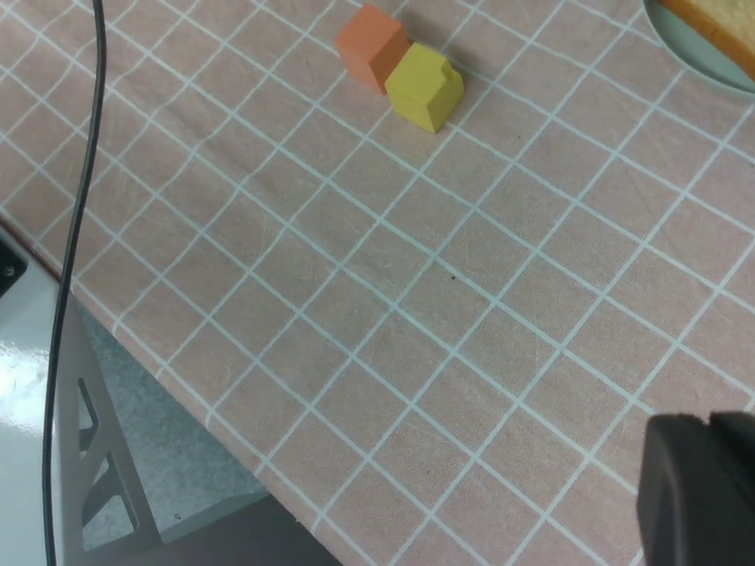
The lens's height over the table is 40.7 centimeters.
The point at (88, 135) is 1.6 centimeters above the table.
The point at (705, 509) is 32.4 centimeters above the table.
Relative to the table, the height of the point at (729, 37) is 1.7 centimeters.
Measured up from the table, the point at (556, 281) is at 0.0 centimeters.
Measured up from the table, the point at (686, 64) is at 1.6 centimeters.
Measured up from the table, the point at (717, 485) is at 32.1 centimeters.
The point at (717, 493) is 32.2 centimeters above the table.
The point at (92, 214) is 0.0 centimeters above the table.
